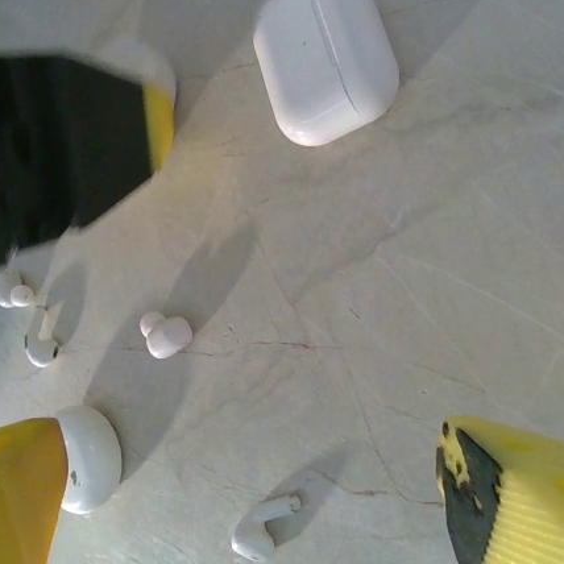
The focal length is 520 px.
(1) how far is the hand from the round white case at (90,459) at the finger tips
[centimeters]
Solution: Estimated at 17.1 cm.
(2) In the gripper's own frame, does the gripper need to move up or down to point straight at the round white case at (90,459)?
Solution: The gripper should go down.
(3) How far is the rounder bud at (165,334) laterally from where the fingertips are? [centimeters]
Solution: Looks like 3.4 cm left.
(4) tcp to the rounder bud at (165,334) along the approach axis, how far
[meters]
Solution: That'd be 0.111 m.
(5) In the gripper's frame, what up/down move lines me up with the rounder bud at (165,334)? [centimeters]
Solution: You'd move 5.5 cm down.
